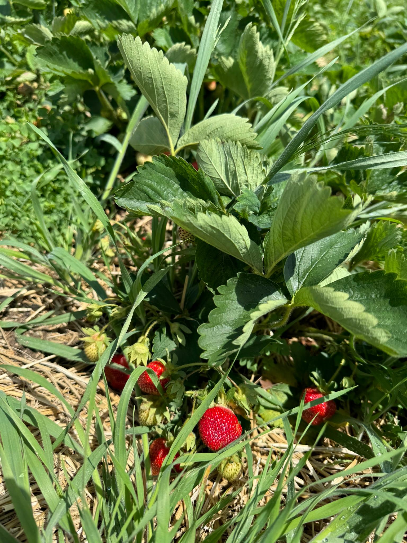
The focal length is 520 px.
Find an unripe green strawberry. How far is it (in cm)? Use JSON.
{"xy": [94, 343], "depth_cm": 39.5}
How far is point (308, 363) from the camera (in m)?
0.427
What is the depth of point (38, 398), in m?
0.403
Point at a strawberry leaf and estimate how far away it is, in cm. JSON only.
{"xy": [165, 186], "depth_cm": 35.5}
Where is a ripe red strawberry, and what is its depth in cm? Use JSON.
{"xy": [219, 427], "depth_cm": 35.0}
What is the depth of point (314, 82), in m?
0.550
